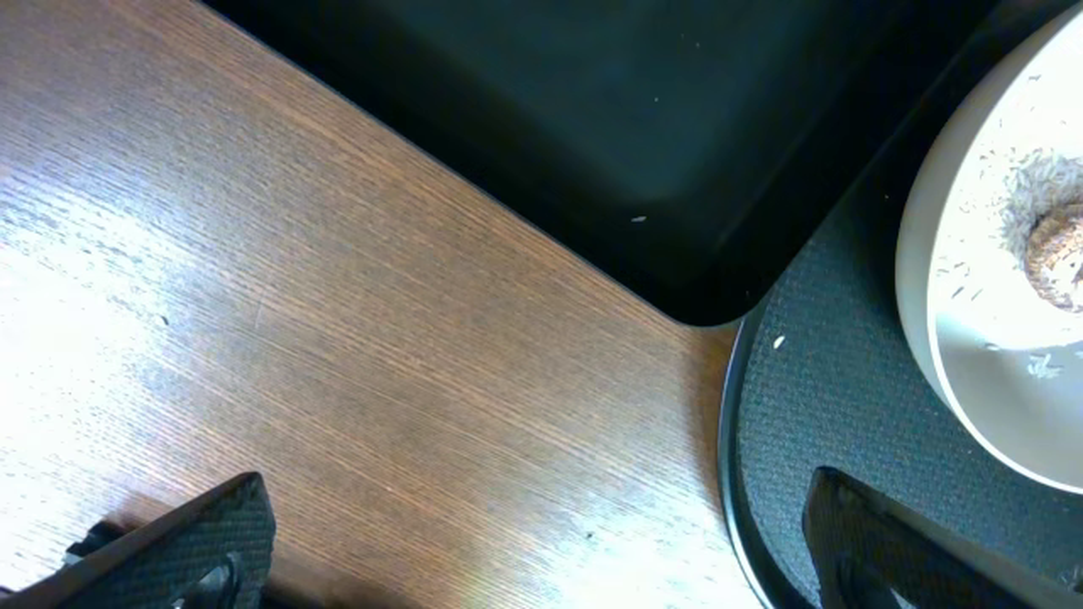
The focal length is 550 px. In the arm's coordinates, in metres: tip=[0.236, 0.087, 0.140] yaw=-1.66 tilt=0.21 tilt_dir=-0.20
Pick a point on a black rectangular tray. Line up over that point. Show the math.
Black rectangular tray: pixel (667, 124)
Going straight down, the gripper lands at: (533, 299)
Gap right in the image ≈ 0.054 m
Gap up in the image ≈ 0.074 m
Image right, in the arm's axes = (cos(yaw), sin(yaw)) = (cos(-1.66), sin(-1.66)) = (-0.089, -0.996)
Image up, in the arm's axes = (-sin(yaw), cos(yaw)) = (0.996, -0.089)
Move = gap right × image right + gap up × image up = 0.054 × (-0.089, -0.996) + 0.074 × (0.996, -0.089) = (0.069, -0.060) m
New position = tip + move = (0.236, 0.087) + (0.069, -0.060) = (0.305, 0.027) m
Distance to move = √(0.069² + (-0.060)²) = 0.091 m
Already lined up (within 0.02 m)? 0.091 ≥ 0.02, so no
